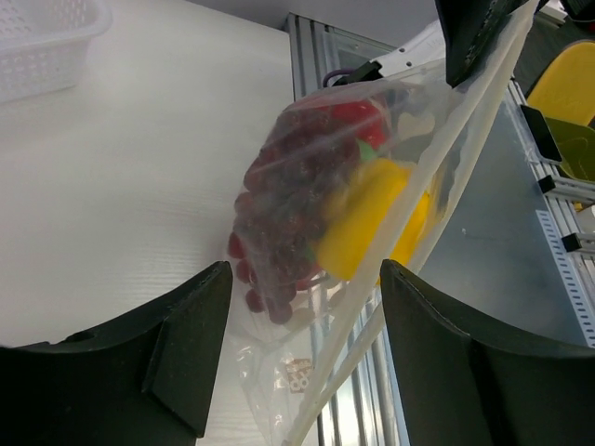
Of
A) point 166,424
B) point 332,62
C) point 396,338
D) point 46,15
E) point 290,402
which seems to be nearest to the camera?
point 166,424

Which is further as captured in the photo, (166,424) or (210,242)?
(210,242)

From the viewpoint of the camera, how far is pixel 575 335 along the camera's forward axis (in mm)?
566

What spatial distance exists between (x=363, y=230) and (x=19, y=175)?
1.157 feet

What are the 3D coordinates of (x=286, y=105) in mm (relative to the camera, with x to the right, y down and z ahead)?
(-23, -177, 544)

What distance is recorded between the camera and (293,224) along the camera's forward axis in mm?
251

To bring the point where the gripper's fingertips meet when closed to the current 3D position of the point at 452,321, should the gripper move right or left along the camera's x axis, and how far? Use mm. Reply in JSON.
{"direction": "right", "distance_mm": 36}

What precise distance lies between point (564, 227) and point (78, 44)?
815 mm

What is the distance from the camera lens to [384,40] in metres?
0.72

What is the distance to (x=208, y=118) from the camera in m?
0.48

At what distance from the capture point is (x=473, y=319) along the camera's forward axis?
91mm

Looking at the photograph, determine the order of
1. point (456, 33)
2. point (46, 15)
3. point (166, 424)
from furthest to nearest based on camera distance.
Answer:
point (46, 15) → point (456, 33) → point (166, 424)

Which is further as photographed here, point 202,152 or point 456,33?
point 202,152

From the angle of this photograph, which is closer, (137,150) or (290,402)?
(290,402)

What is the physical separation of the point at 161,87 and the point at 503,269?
1.865 ft

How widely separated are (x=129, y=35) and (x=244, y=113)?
0.18 metres

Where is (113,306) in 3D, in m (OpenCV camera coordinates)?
(-0.178, 0.078, 0.341)

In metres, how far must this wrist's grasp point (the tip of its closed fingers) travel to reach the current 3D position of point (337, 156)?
0.11

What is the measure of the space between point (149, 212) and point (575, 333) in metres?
0.65

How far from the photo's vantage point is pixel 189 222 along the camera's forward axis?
406 millimetres

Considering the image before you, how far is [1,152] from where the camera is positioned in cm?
36.2

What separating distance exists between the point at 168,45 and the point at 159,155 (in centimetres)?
19.0

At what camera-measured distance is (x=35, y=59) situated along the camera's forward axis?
0.34m

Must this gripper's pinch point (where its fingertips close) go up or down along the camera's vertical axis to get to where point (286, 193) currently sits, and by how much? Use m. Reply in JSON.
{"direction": "up", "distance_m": 0.040}

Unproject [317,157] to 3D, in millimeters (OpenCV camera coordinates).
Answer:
(10, -44, 241)

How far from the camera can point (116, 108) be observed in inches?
17.02

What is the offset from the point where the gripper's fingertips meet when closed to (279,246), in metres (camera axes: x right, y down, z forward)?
(-0.017, -0.003, 0.109)
